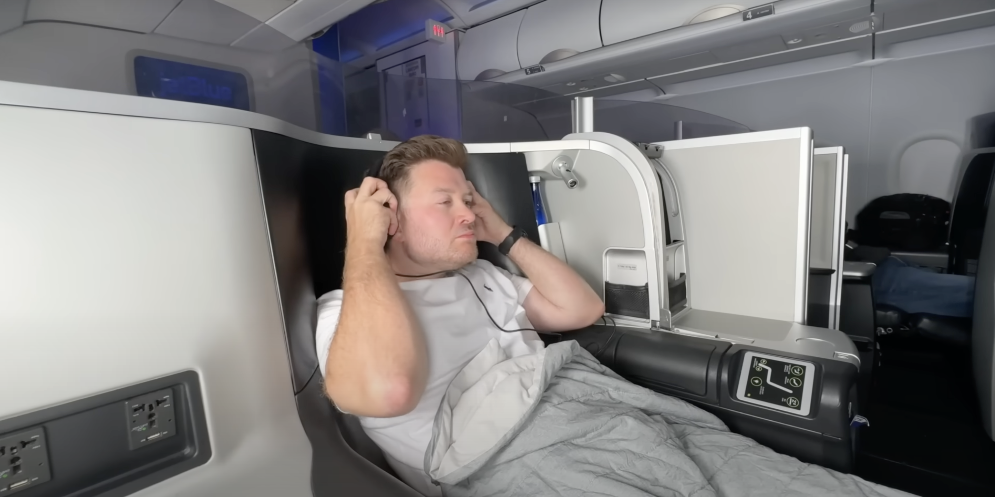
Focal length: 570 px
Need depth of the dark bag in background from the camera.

The camera is 2.65m from the dark bag in background.

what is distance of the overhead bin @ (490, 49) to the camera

About 2.86m.

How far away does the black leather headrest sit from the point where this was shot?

I'd estimate 1.43m.

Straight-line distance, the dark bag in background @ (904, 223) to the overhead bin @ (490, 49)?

2.12m

